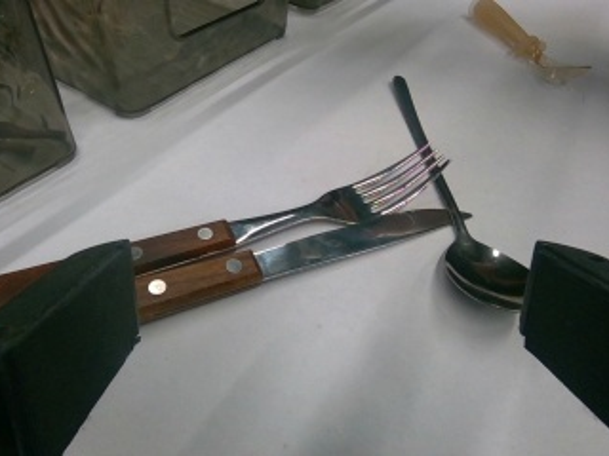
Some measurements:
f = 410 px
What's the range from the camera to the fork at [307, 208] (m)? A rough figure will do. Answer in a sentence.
The camera is separated from the fork at [307, 208] by 0.18 m.
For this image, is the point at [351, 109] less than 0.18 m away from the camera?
No
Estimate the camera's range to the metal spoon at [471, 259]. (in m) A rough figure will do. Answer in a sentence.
In camera coordinates, the metal spoon at [471, 259] has a depth of 0.17 m.
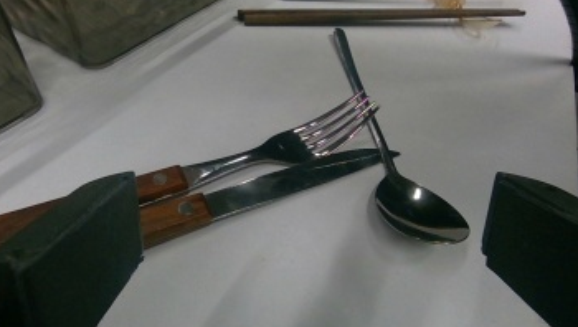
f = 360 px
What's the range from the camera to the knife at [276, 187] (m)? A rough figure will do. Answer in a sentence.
The camera is separated from the knife at [276, 187] by 0.17 m.
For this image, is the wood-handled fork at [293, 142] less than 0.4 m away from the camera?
Yes
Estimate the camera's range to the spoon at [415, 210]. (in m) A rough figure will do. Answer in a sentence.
In camera coordinates, the spoon at [415, 210] has a depth of 0.16 m.
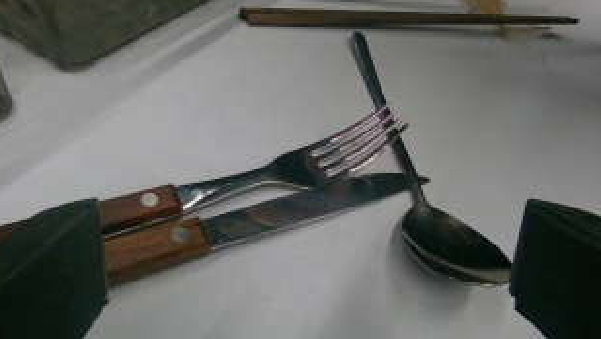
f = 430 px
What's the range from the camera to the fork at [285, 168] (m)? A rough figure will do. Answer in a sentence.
The camera is separated from the fork at [285, 168] by 0.18 m.
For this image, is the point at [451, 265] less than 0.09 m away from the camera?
No
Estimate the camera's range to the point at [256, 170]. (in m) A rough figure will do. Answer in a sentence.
In camera coordinates, the point at [256, 170] has a depth of 0.18 m.
